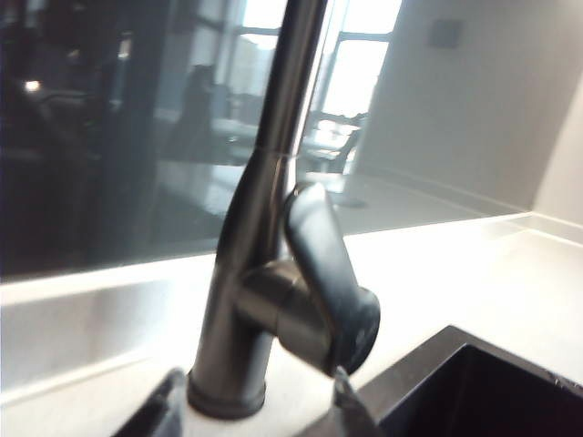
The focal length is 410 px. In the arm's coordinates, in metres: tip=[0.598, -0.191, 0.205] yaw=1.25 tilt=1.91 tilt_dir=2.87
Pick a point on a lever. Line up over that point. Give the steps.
Lever: pixel (324, 274)
Spot straight below the gripper: below the picture
Offset right in the picture: about 0.017 m
Offset up in the picture: about 0.057 m
Picture right, in the arm's axes = (cos(yaw), sin(yaw)) = (cos(1.25), sin(1.25)) = (0.315, 0.949)
Picture up, in the arm's axes = (-sin(yaw), cos(yaw)) = (-0.949, 0.315)
Move = offset right * picture right + offset up * picture up = 0.017 * (0.315, 0.949) + 0.057 * (-0.949, 0.315) = (-0.049, 0.034) m
New position = tip + move = (0.598, -0.191) + (-0.049, 0.034) = (0.549, -0.157) m
Distance to move = sqrt((-0.049)^2 + 0.034^2) = 0.060 m
Lined up to begin with (within 0.02 m)? 0.060 >= 0.02, so no
